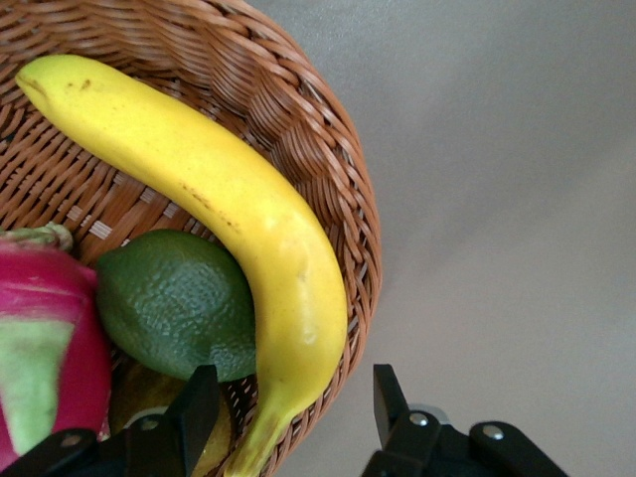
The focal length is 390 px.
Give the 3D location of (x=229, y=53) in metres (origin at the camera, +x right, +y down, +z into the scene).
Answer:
(-0.034, -0.070, 0.144)

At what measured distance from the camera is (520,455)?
9.4 centimetres

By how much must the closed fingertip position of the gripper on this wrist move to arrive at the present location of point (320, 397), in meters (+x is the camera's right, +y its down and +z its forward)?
(0.011, 0.013, 0.012)

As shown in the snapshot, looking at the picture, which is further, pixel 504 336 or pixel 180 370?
pixel 504 336

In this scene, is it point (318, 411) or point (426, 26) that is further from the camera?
point (426, 26)

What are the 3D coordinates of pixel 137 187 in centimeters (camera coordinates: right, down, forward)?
(-9.4, -2.7, 19.7)

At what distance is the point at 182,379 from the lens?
0.170m

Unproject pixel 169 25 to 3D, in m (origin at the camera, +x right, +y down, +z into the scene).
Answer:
(-0.057, -0.082, 0.145)

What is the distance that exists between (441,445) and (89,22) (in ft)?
0.635

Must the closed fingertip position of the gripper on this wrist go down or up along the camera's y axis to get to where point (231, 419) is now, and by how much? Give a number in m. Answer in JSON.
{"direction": "down", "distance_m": 0.029}

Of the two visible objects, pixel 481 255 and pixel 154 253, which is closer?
pixel 154 253

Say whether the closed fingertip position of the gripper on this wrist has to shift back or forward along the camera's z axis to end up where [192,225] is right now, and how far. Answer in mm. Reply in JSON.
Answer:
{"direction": "forward", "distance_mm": 39}

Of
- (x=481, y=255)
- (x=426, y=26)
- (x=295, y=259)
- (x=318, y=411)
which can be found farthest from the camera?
(x=481, y=255)

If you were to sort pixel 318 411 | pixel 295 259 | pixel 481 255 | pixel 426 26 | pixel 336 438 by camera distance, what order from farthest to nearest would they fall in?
pixel 336 438, pixel 481 255, pixel 426 26, pixel 318 411, pixel 295 259

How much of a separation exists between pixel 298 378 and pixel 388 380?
0.107ft

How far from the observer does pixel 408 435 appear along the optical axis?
0.341 ft

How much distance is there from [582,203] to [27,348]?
0.286 metres

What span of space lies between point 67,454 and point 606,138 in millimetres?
294

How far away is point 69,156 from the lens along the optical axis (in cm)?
19.0

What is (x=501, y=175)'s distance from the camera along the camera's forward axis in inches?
8.96

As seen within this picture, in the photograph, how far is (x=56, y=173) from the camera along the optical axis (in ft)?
0.630

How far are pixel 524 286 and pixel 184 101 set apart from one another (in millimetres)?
228

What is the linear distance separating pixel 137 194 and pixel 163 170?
0.055 m

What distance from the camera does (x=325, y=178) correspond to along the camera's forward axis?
0.159 meters

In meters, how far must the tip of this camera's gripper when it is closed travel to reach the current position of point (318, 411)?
0.027

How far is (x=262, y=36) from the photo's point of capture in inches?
5.37

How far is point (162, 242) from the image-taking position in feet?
0.529
